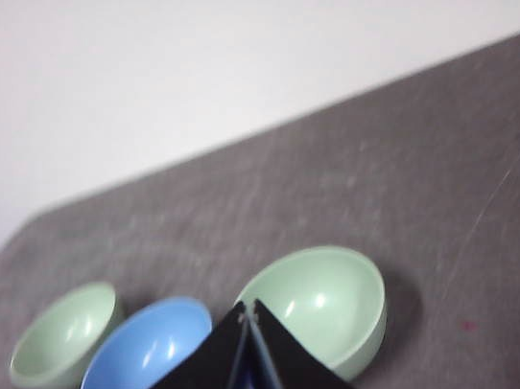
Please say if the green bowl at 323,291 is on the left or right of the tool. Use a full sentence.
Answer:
Aligning the TCP with the green bowl at 323,291 requires a shift to the right.
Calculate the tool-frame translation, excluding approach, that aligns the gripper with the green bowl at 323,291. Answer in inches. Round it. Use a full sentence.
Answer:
In gripper coordinates, pointing the fingers straight at the green bowl at 323,291 calls for a shift of 3 in right and 5 in down.
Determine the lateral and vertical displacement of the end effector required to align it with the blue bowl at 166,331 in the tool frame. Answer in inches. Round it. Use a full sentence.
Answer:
The in-plane displacement from the gripper axis to the blue bowl at 166,331 amounts to 3 in left and 7 in down.
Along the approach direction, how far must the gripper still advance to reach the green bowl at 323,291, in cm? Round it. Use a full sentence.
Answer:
Depth-wise, along the approach, the green bowl at 323,291 lies in front of the fingers by 24 cm.
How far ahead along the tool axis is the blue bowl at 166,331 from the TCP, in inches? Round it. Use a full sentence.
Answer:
Along the gripper's pointing direction, the blue bowl at 166,331 lies ahead of the fingertips by 10 in.
